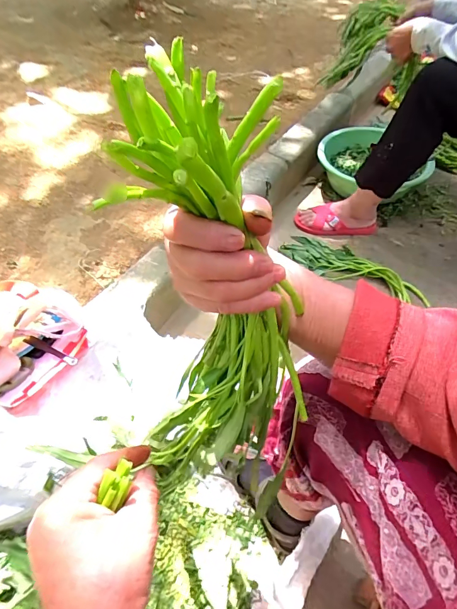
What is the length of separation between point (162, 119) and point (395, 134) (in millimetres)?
909

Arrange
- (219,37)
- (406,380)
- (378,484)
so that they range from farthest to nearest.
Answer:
(219,37)
(378,484)
(406,380)

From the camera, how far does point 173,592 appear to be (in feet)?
1.978

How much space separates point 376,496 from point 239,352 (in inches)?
6.89

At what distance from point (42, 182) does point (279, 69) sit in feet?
4.713

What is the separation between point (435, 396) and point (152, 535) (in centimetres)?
21.5

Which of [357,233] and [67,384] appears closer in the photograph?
[67,384]

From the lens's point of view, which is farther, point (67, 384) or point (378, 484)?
point (67, 384)

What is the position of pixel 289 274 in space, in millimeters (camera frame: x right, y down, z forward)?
(49, -24, 311)

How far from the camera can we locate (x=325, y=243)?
116.1 centimetres

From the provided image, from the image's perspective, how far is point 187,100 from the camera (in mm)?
173

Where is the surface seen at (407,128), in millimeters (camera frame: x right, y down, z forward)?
(419, -412, 909)

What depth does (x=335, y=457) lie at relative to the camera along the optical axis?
347 millimetres

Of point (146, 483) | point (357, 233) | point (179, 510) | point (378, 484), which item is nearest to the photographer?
point (146, 483)

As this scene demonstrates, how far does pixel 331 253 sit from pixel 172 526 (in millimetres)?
776

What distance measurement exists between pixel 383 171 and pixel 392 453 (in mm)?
861

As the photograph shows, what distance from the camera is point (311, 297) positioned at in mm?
311

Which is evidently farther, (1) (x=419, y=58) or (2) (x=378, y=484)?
(1) (x=419, y=58)

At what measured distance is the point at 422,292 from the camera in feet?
3.373

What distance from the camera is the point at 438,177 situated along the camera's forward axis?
137.7 cm

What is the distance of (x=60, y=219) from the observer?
1148mm

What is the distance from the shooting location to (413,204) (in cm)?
127.4

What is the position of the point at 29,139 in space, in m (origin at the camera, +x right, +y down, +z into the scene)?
(-0.740, -0.612, 1.443)
